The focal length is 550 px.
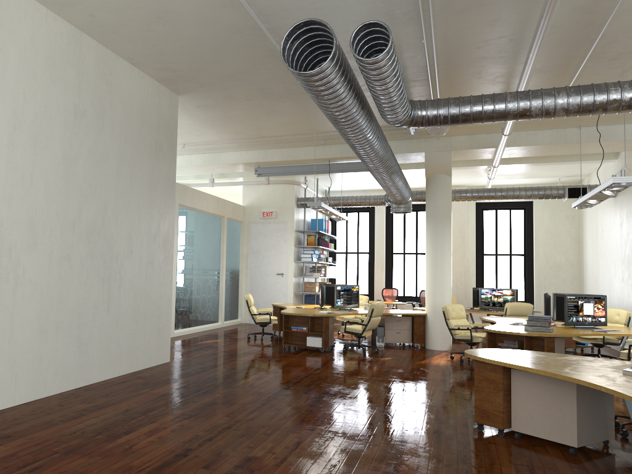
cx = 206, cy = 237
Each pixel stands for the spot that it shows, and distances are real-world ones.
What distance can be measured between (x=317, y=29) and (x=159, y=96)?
387 centimetres

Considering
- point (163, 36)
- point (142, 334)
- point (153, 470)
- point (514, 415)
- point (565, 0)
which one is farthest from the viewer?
point (142, 334)

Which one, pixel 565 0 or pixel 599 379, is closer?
pixel 599 379

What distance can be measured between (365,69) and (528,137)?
24.5 feet

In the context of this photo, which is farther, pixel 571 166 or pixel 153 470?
pixel 571 166

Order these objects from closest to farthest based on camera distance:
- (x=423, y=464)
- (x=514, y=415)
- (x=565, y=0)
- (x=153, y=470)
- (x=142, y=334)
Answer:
(x=153, y=470), (x=423, y=464), (x=514, y=415), (x=565, y=0), (x=142, y=334)

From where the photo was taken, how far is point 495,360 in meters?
5.05

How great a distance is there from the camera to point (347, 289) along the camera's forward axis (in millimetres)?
12003

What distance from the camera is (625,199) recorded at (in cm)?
1178

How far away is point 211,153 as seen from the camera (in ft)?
44.6

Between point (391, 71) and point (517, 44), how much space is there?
2825 mm

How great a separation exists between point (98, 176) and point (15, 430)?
339cm

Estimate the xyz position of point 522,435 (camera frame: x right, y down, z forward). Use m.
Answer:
(3.04, 1.91, 5.26)

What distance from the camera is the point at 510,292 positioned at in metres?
13.3

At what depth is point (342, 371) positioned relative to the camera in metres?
8.54

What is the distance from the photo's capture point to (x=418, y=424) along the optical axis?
5.53 meters

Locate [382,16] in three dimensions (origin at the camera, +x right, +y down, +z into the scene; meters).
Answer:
(2.01, -2.51, 6.24)

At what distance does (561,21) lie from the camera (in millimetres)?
6230

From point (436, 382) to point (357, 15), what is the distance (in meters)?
5.13

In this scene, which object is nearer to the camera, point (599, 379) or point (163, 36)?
point (599, 379)

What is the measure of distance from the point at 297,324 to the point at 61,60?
692cm

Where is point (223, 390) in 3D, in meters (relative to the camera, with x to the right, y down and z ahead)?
(0.21, 1.93, 6.88)

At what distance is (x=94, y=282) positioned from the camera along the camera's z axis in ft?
23.3
